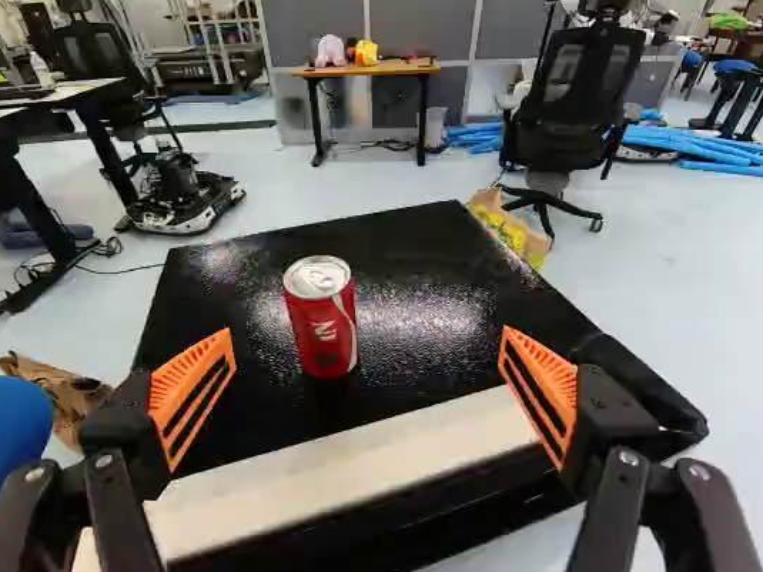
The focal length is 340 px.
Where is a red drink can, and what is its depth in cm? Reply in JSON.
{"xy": [323, 318], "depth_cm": 26.3}
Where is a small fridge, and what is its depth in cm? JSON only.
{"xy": [434, 278], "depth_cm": 41.9}
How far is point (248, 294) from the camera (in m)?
0.409
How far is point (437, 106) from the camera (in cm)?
296.6
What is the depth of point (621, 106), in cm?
154.0
